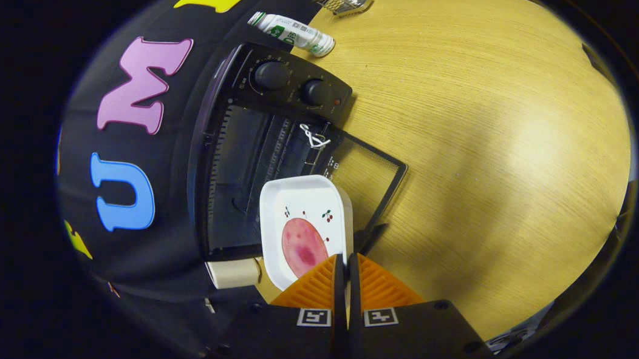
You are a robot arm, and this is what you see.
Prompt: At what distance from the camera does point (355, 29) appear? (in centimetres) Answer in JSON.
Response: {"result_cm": 28.3}

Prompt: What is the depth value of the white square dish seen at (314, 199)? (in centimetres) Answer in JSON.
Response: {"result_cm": 19.5}

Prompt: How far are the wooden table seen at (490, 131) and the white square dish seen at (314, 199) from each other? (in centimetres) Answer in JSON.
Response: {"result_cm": 20.4}

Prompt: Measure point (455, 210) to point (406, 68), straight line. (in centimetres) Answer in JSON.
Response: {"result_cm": 22.6}

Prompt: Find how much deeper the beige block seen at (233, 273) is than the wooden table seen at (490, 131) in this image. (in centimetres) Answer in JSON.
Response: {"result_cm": 31.8}

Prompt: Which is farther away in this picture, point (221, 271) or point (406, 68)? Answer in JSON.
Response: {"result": "point (221, 271)"}

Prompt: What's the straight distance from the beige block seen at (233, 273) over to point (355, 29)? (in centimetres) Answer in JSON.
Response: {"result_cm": 73.5}

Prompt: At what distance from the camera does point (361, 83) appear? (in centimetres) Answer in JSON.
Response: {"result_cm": 28.2}

